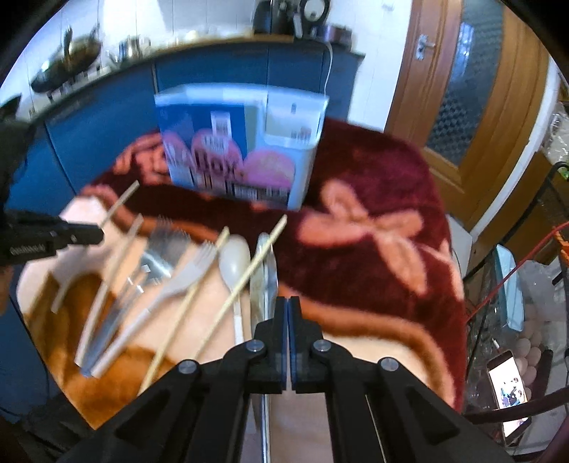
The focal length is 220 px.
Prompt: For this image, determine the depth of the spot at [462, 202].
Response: I'd estimate 104.4 centimetres.

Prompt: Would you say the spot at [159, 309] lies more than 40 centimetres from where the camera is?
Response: no

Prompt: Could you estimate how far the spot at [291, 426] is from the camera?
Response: Looks like 11.0 centimetres.

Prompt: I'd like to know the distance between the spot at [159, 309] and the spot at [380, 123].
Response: They're about 156.8 centimetres apart.

